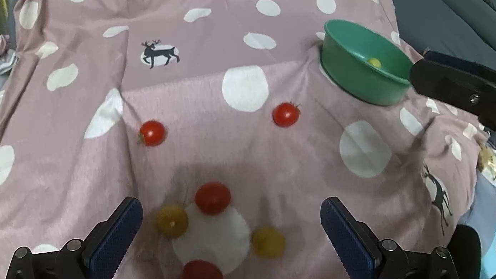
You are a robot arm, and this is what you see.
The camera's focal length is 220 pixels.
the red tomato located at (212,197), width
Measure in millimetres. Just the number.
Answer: 31
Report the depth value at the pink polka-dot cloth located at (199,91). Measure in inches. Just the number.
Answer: 10.5
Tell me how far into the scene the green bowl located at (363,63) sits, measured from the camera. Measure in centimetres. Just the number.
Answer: 26.4
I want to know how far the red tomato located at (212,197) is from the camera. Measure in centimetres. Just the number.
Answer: 17.6
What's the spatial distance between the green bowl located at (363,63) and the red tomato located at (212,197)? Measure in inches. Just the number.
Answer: 10.7
